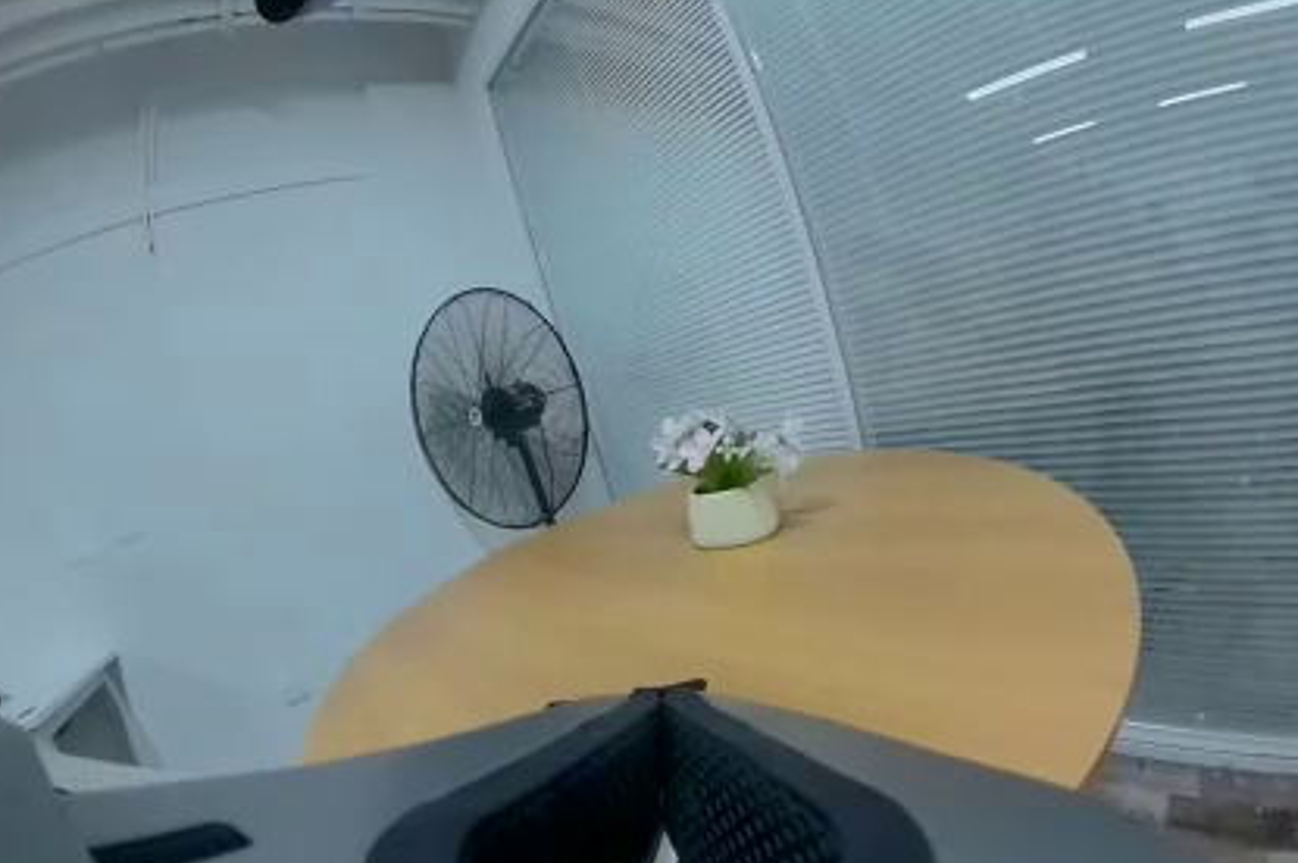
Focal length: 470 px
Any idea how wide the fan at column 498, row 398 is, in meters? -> Roughly 0.545 meters.
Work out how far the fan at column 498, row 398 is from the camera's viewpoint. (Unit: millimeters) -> I'd say 1448 millimeters.
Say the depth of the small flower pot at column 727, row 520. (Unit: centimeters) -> It's 61.8 centimeters away.
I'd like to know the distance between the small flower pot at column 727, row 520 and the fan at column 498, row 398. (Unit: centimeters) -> The distance is about 106.5 centimeters.
